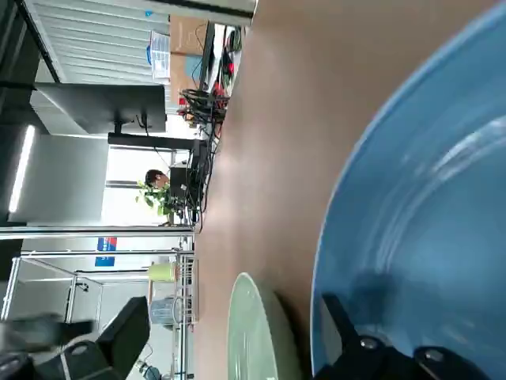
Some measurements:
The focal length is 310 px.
In the wrist camera view, aligning the jaws with the blue plate located at <412, 256> takes a move of 0.07m right and 0.03m up.
The gripper's remaining advance to be level with the green plate located at <262, 352> is 0.14m.
Compared with the jaws, the green plate located at <262, 352> is off to the right.
